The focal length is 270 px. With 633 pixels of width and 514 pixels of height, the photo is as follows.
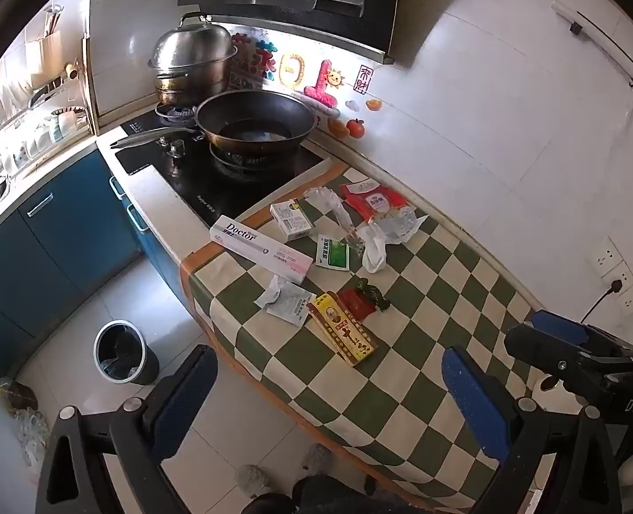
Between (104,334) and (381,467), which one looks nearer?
(381,467)

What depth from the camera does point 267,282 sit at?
49.8cm

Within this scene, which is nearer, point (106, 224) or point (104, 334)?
point (104, 334)

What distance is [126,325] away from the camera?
2.697ft

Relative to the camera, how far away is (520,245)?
1.808 ft

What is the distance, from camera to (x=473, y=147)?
51.5 centimetres

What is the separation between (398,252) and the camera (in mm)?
605

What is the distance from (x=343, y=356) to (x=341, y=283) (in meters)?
0.15

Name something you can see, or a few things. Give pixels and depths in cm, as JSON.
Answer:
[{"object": "bin", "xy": [124, 354], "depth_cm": 84.8}, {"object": "checkered cloth", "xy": [437, 321], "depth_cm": 52.4}]

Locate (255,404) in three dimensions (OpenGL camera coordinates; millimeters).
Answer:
(-264, -618, -996)

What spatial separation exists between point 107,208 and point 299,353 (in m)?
1.03

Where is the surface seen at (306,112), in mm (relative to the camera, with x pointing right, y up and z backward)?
(-31, 392, -658)

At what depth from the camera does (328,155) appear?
0.77 meters

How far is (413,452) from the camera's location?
1.173ft

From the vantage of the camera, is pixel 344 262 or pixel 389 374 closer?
pixel 389 374

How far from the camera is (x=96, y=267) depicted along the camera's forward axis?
0.99 m

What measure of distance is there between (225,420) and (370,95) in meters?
1.26

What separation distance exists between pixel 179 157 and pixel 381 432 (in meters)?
0.80
